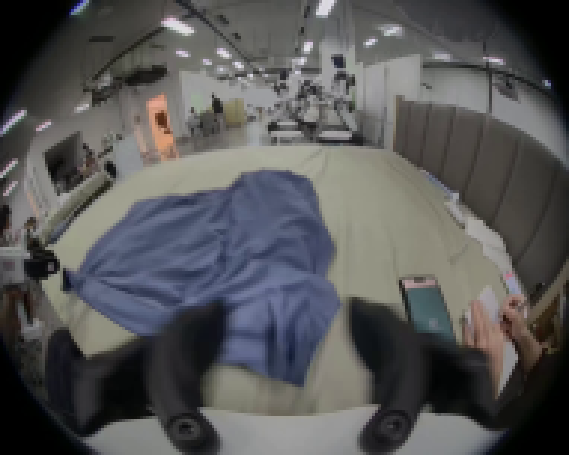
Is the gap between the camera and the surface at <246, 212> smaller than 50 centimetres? Yes.
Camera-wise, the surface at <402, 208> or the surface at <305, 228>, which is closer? The surface at <305, 228>.
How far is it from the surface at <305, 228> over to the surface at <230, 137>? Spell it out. Five hundred twenty-seven centimetres.
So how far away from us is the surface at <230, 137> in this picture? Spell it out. Four hundred forty-nine centimetres.
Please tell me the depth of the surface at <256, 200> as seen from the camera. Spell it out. Thirty-eight centimetres.
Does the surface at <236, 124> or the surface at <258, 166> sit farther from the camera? The surface at <236, 124>.
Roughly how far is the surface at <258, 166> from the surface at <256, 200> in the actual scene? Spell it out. Thirty centimetres.
